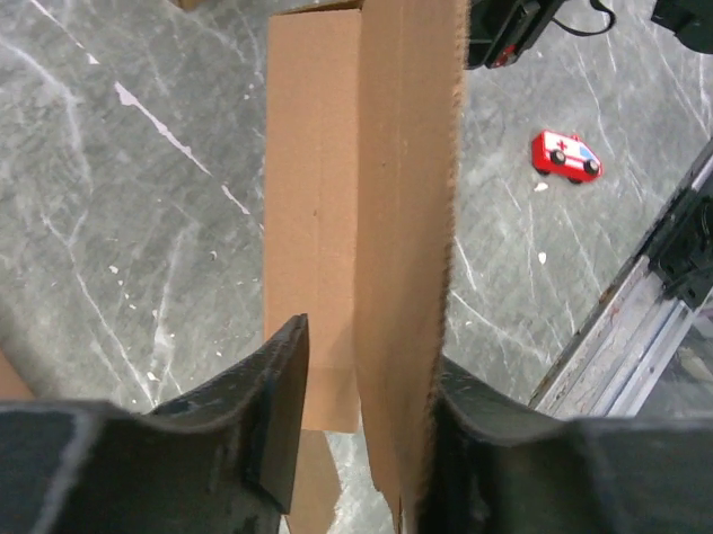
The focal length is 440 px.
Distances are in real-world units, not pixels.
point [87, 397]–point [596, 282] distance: 45.2 cm
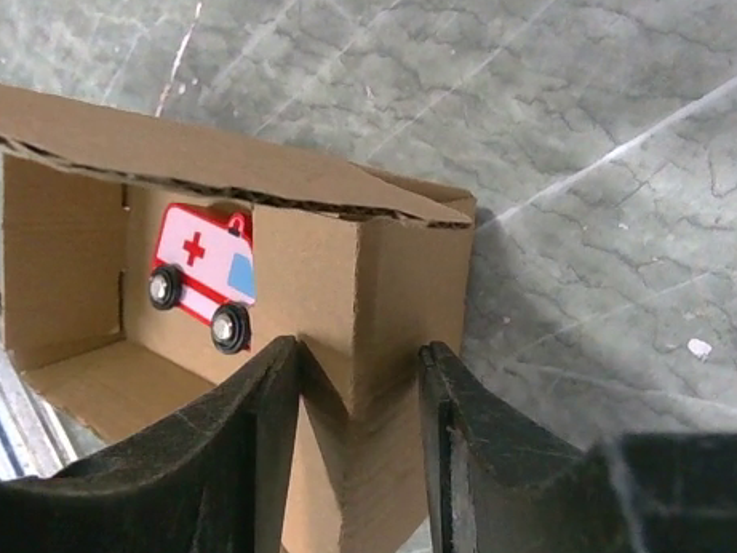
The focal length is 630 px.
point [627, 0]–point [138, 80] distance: 20.8 cm
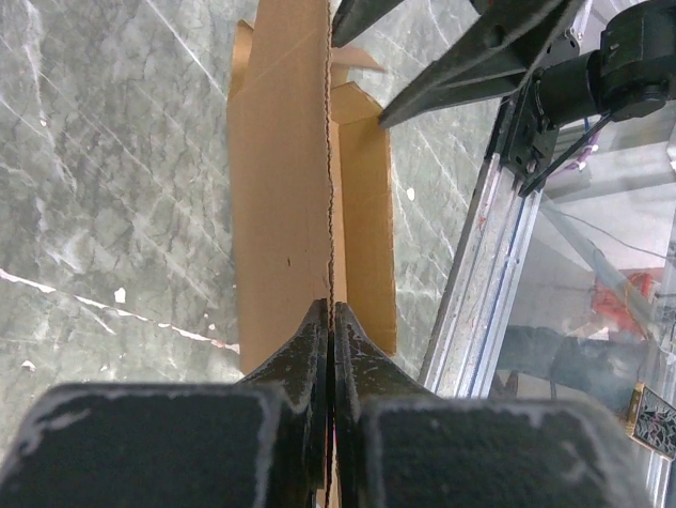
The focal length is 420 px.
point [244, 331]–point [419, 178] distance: 20.7 cm
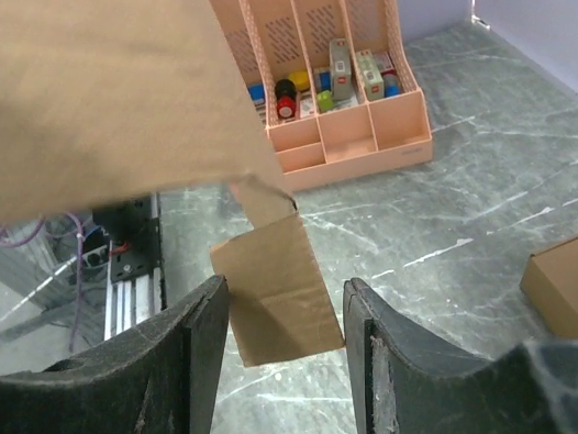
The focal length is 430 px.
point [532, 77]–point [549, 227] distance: 33.4 cm
